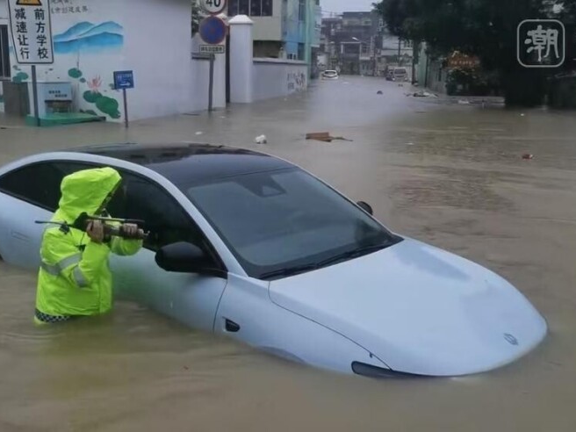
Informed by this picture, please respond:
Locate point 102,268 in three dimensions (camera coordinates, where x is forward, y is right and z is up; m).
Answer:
(4.29, -1.03, -0.29)

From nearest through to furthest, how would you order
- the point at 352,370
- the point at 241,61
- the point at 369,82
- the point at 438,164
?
the point at 352,370 < the point at 438,164 < the point at 241,61 < the point at 369,82

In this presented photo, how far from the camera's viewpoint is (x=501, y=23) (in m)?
28.8

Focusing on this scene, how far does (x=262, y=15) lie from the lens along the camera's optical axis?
175 feet

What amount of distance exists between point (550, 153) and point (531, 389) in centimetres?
1122

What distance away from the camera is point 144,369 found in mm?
3985

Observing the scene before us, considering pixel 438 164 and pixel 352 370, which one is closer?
pixel 352 370

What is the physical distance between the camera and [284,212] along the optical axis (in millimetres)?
4521

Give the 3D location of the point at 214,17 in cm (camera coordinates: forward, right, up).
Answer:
(1915, -180, 489)

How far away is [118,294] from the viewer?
182 inches

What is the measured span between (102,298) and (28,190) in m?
1.50

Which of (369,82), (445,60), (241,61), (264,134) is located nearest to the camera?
(264,134)

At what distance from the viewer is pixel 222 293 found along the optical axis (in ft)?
13.1

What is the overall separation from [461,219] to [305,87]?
3575 centimetres

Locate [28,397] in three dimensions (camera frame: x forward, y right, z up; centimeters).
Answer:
(370, -124, -87)

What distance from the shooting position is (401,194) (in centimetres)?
963

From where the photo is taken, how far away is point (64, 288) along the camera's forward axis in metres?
4.35

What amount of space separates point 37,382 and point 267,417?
1256 mm

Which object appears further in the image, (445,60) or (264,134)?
(445,60)

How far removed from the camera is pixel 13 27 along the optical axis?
14.5 metres

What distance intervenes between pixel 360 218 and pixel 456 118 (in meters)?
18.8

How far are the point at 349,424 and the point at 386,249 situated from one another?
52.9 inches

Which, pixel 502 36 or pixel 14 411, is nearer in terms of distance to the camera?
pixel 14 411
